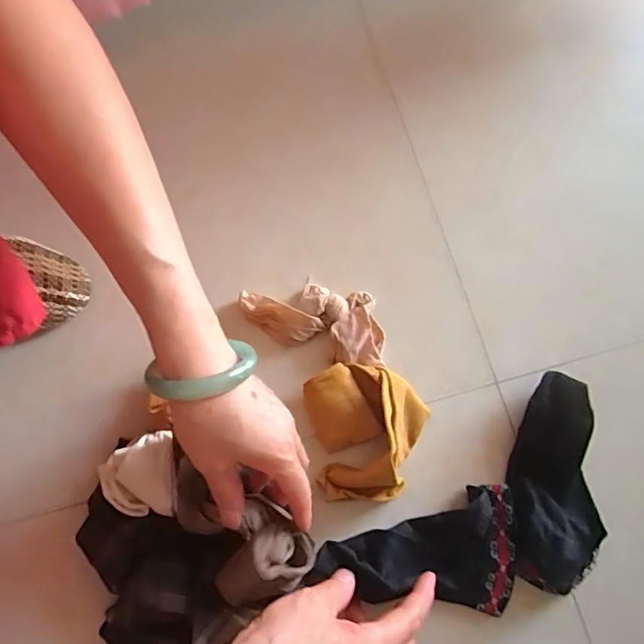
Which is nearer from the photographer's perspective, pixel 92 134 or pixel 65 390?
pixel 92 134

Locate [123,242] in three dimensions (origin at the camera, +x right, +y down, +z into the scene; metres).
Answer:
(-0.105, -0.042, 0.272)

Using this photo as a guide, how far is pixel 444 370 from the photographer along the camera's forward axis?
0.459 m

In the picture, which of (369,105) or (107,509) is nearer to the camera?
(107,509)

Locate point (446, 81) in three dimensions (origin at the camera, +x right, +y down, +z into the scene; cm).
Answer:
(12.7, -24.4, 52.3)

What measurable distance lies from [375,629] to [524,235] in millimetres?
349

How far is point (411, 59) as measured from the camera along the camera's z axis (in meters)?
0.526

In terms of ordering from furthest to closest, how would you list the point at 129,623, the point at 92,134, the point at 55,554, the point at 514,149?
the point at 514,149 > the point at 55,554 > the point at 129,623 > the point at 92,134

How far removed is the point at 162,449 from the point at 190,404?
125 mm

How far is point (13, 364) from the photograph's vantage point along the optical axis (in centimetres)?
45.5

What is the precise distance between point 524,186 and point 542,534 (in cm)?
31.0

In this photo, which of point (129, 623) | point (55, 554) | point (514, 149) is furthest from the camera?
point (514, 149)

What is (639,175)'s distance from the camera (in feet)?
1.796

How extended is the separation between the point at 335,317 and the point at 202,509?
0.184 meters

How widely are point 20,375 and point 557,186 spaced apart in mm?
529

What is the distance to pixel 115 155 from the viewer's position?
264 millimetres

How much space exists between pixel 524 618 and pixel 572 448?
14.2cm

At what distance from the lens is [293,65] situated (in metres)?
0.511

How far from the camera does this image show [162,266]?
0.277 metres

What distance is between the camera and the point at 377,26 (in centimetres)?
51.9

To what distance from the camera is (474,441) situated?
43.9 centimetres

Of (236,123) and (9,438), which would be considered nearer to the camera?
(9,438)

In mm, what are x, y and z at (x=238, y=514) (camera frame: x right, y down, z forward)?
(-56, 128, 341)
